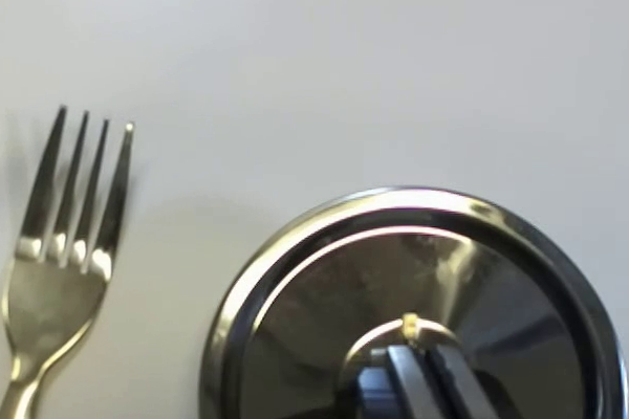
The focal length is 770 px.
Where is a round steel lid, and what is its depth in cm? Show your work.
Location: (408, 262)
Opposite edges: (208, 338), (608, 317)
Apparent size = sqrt((608 - 208)^2 + (338 - 317)^2) = 401 px
True size ≈ 10.0 cm
Distance = focal length * true size / apparent size = 770 * 10.0 / 401 = 19.2 cm
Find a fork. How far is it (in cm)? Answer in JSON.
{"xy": [58, 272], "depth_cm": 21.2}
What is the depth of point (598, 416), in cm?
19.2
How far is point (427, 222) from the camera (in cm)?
19.1
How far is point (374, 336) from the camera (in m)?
0.192
